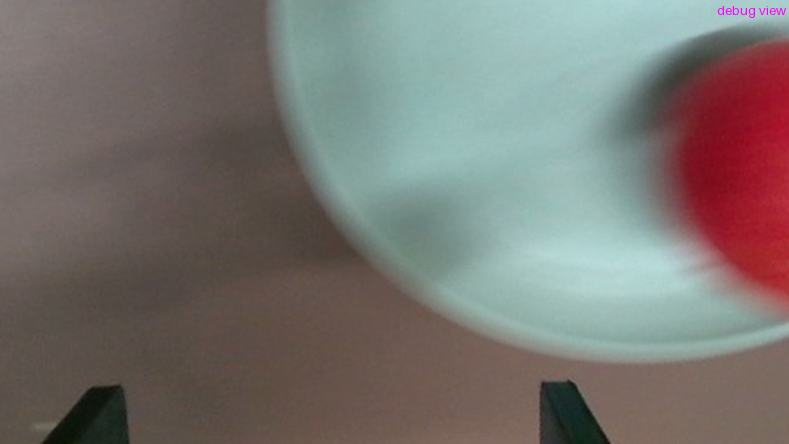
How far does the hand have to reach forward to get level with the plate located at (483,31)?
0.070 meters
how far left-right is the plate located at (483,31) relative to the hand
0.044 meters to the right
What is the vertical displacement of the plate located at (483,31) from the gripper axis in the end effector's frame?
0.087 meters up
